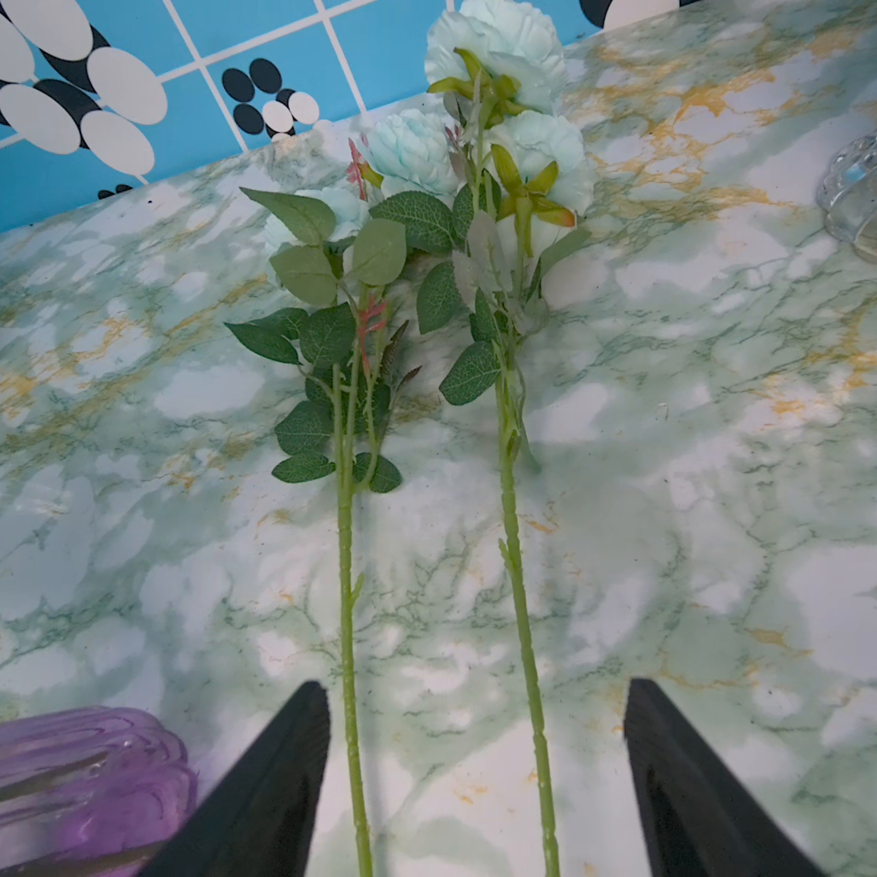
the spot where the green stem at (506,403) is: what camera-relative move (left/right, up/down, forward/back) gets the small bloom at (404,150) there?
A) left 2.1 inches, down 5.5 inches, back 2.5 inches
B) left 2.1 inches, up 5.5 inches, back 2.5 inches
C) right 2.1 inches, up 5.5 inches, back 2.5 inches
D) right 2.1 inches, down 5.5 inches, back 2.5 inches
D)
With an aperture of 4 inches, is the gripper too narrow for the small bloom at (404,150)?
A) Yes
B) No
B)
